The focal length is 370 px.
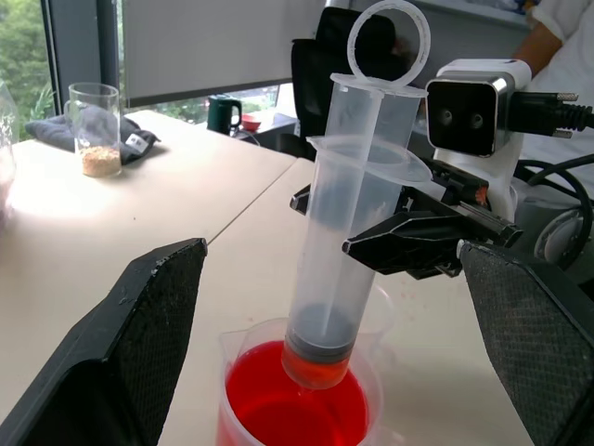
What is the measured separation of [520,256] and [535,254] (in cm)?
22.3

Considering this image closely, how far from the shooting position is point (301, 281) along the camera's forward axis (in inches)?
7.06

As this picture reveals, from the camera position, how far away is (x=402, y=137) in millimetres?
144

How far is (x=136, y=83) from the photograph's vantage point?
96.4 cm

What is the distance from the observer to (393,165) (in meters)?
0.14

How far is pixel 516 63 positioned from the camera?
0.19m

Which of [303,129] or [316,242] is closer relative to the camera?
[316,242]

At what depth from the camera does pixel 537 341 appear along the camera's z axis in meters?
0.07

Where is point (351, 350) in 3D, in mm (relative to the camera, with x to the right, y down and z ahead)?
(28, 68, 198)

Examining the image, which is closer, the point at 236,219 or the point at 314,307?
the point at 314,307

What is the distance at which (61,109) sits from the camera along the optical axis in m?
0.88

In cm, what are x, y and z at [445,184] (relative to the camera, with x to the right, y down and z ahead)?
(7.7, -2.1, 19.2)

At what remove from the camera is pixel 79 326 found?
6.3 cm

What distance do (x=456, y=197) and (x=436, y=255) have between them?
42mm

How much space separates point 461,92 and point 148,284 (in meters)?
0.18

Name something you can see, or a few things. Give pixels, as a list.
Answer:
- red liquid (297, 413)

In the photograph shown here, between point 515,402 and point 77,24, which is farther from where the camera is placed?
point 77,24

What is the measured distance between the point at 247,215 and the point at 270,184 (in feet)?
0.39
